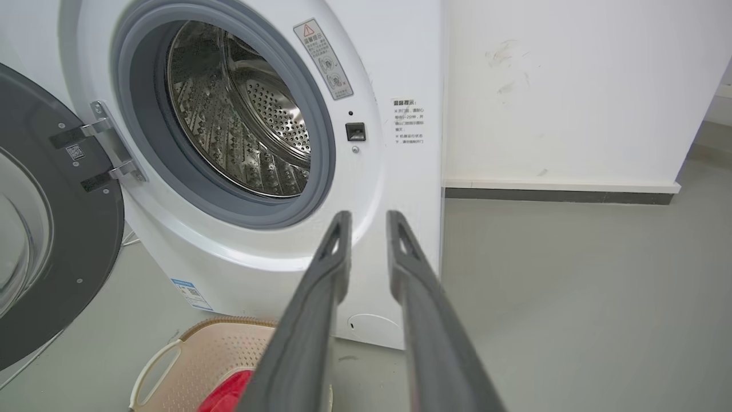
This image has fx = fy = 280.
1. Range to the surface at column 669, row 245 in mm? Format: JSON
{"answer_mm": 697}
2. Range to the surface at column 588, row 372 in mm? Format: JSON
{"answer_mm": 498}
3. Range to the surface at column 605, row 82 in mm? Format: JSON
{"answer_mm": 693}
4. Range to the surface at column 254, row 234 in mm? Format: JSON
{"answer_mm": 498}
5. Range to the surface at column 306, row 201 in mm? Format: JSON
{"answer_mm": 411}
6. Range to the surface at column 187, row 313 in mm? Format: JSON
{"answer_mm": 743}
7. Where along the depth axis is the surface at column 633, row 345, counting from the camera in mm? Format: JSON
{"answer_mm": 521}
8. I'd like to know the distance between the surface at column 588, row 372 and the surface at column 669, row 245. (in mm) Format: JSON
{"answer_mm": 482}
